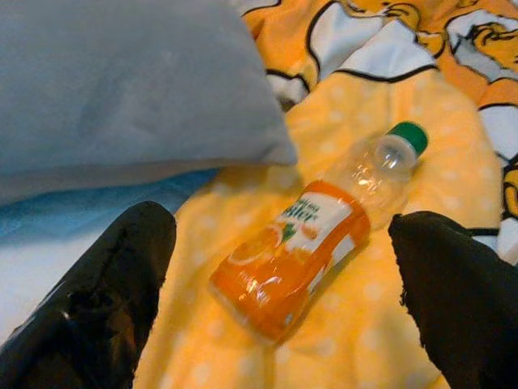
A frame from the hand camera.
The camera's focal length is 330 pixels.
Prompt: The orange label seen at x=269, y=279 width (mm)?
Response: 48

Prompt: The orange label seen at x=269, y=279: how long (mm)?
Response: 100

